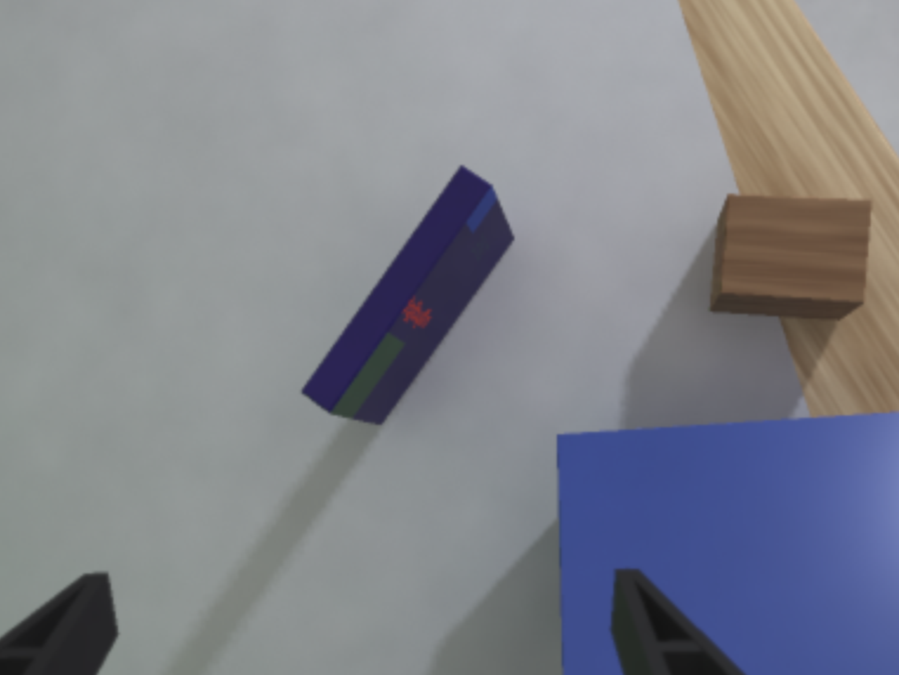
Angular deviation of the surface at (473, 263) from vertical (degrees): 0°
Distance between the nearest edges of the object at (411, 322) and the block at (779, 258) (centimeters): 6.9 centimetres
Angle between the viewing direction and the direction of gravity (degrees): 14°
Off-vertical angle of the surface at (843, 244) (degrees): 90°
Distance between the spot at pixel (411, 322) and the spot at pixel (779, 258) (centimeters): 11.4 centimetres
